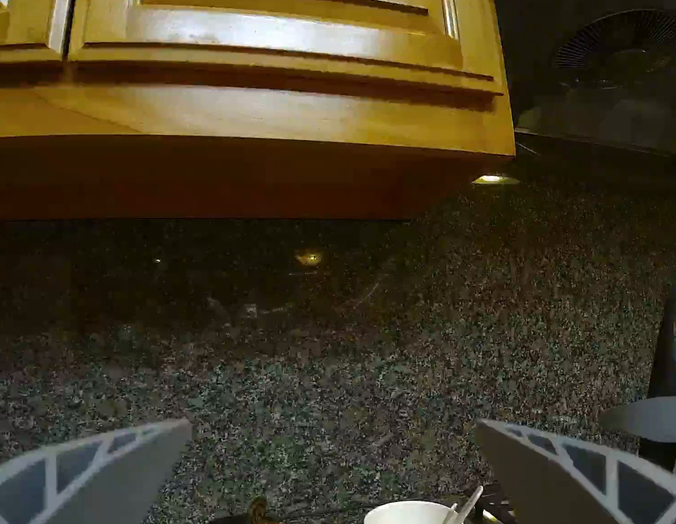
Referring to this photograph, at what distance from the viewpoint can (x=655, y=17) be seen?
1.705 feet

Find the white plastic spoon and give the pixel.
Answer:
(471, 502)

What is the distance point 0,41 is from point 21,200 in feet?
0.760

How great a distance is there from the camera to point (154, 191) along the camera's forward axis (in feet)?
1.720

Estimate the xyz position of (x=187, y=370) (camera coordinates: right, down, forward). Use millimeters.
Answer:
(-215, 153, 608)

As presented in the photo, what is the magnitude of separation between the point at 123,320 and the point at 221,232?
0.189 metres

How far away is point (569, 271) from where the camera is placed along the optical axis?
31.63 inches

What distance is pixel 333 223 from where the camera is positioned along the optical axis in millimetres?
697

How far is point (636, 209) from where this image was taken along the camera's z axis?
2.860 feet

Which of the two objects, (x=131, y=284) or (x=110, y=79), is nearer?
(x=110, y=79)

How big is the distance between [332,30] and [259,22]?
0.066 metres

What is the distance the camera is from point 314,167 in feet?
1.569

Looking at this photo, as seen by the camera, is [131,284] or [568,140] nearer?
[131,284]

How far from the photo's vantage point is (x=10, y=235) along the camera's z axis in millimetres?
574

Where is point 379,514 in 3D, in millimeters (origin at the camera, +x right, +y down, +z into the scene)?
(40, 234, 382)

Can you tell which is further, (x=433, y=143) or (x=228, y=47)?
(x=433, y=143)

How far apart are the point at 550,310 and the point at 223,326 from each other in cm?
57.6

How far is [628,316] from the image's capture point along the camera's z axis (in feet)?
2.717
